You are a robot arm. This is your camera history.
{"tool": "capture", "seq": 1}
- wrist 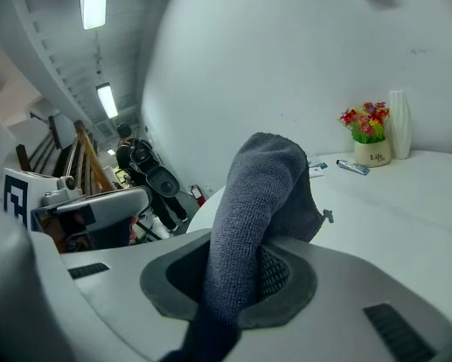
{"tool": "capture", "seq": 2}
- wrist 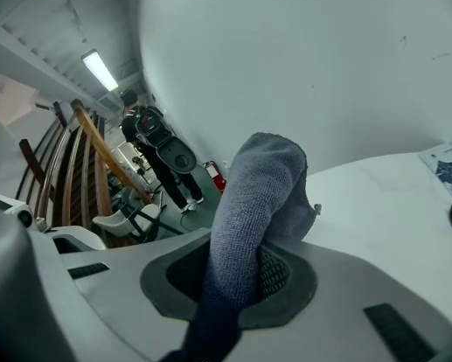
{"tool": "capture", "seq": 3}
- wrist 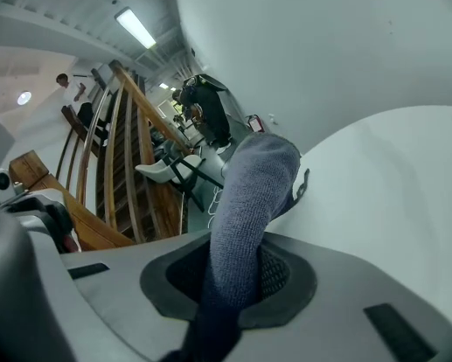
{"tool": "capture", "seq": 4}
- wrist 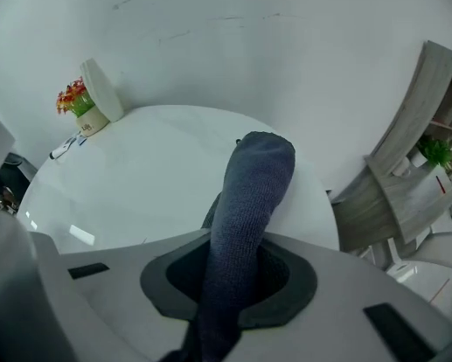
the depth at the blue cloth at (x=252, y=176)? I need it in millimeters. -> 97
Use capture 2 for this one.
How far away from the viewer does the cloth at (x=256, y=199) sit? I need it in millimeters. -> 84
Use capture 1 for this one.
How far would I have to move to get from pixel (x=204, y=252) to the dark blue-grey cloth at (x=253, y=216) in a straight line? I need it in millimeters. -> 39
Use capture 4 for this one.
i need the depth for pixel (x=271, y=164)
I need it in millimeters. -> 100
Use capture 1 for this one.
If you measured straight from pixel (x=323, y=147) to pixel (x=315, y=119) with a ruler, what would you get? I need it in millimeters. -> 127
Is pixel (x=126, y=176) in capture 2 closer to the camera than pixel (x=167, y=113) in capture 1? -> No
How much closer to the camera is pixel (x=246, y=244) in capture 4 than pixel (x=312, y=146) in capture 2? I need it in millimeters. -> 315
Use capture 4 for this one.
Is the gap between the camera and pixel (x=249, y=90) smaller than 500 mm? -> Yes
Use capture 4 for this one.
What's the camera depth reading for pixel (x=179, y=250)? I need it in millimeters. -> 72
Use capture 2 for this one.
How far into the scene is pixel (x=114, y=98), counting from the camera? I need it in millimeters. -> 2197
